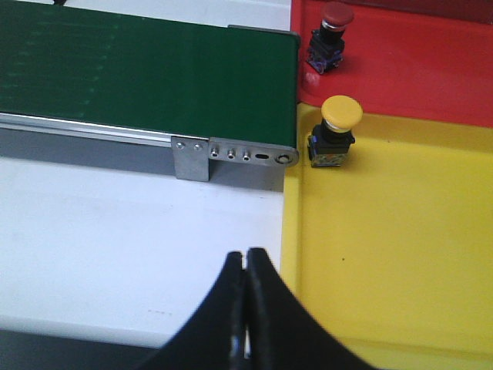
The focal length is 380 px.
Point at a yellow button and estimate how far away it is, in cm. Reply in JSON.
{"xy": [341, 113], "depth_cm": 34.5}
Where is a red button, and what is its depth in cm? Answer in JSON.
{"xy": [337, 15], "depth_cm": 42.4}
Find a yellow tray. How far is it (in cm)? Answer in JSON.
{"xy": [386, 247], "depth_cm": 35.9}
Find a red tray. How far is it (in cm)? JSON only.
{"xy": [416, 68], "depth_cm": 49.5}
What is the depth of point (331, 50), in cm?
45.0
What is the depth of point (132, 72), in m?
0.363
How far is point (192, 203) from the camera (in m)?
0.374
